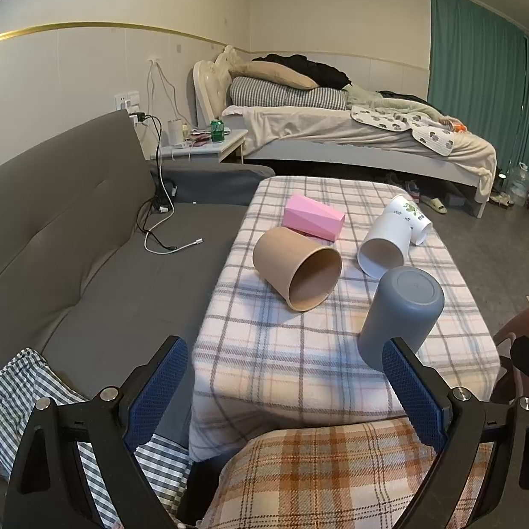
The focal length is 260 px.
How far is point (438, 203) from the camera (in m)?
1.66
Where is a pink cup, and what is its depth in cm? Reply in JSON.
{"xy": [314, 217], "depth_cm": 43.0}
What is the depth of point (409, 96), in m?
1.90
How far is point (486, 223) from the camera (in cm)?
158.5
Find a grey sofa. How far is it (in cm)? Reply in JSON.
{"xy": [59, 248], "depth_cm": 53.5}
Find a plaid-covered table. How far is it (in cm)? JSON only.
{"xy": [294, 359], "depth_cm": 27.5}
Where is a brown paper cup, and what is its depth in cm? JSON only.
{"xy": [298, 265], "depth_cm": 28.0}
